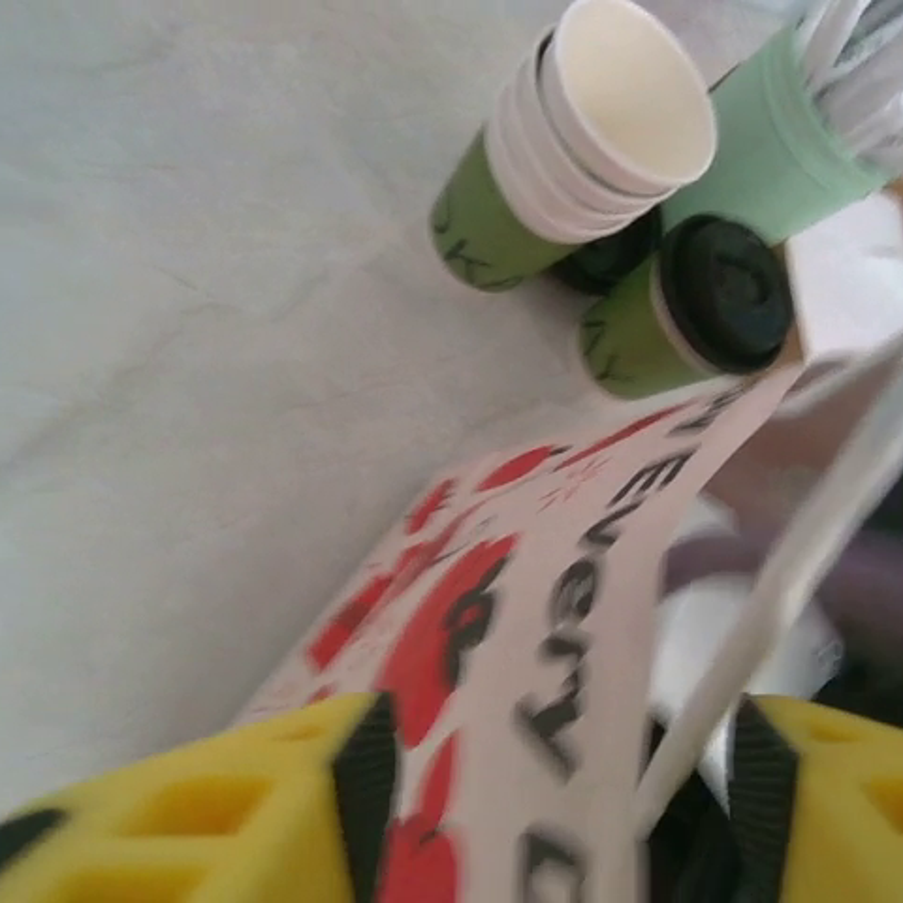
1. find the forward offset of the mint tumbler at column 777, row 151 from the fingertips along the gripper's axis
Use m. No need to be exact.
0.38 m
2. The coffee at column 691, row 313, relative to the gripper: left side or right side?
right
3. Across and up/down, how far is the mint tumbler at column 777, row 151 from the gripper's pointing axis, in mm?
right by 123 mm, up by 44 mm
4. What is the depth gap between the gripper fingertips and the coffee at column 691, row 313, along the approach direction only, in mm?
290 mm
